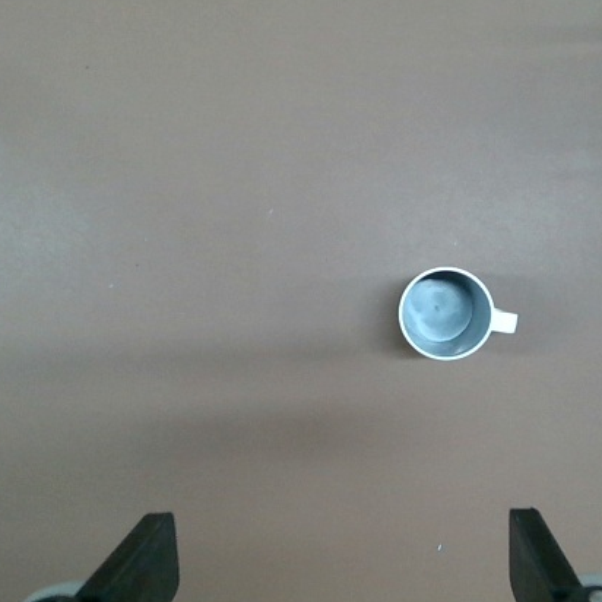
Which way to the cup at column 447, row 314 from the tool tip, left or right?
right
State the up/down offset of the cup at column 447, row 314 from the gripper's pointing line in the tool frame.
up by 0.9 cm
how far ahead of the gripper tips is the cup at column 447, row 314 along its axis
~42.4 cm
